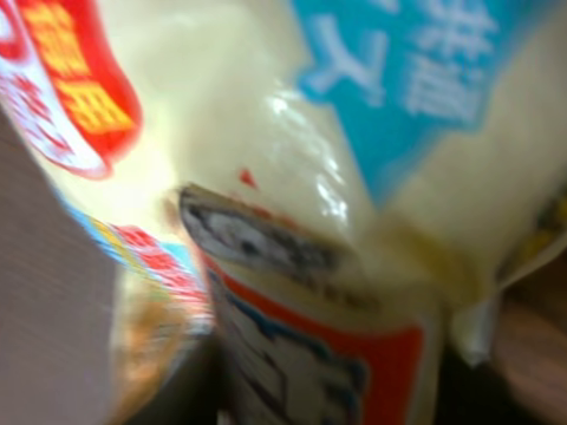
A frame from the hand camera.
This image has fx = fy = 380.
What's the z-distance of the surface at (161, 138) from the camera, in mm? About 84 mm
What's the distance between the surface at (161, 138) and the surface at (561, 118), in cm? About 7.9 cm
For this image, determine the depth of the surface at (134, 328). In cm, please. About 12.6 cm
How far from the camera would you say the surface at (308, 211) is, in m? About 0.068 m
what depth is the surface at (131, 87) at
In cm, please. About 8.2 cm
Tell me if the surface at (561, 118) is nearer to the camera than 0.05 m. No
